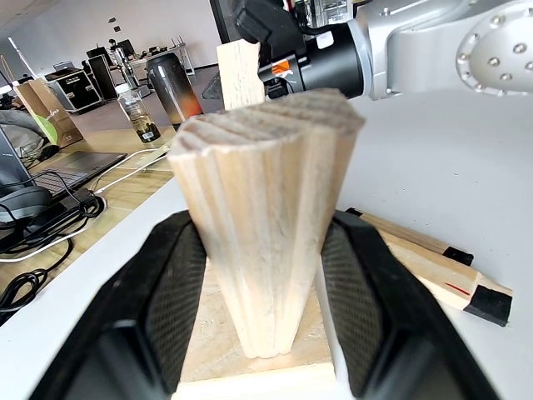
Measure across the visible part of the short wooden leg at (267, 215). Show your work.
True size ≈ 4.7 cm
Edge pixels: (181, 187), (325, 234)
Apparent size = √((325 - 181)² + (234 - 187)²) = 151 px
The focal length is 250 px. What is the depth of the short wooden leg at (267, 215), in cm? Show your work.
Distance = focal length · true size / apparent size = 250 · 4.7 / 151 = 7.8 cm
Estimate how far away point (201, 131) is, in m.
0.068
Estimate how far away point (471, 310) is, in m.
0.207
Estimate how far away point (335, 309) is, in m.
0.080
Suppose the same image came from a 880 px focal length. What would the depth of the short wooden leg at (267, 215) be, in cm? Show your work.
Distance = focal length · true size / apparent size = 880 · 4.7 / 151 = 27.4 cm
